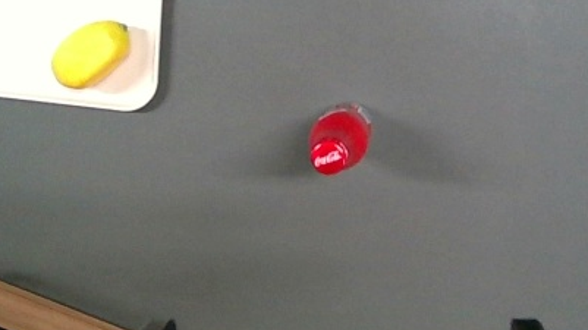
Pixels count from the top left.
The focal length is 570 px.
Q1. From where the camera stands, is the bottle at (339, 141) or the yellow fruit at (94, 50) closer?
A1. the bottle

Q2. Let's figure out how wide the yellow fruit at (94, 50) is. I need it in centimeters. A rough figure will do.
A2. 5 centimeters

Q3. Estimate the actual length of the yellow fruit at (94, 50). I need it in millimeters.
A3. 83 millimeters

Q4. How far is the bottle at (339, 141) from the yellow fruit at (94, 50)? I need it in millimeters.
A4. 287 millimeters

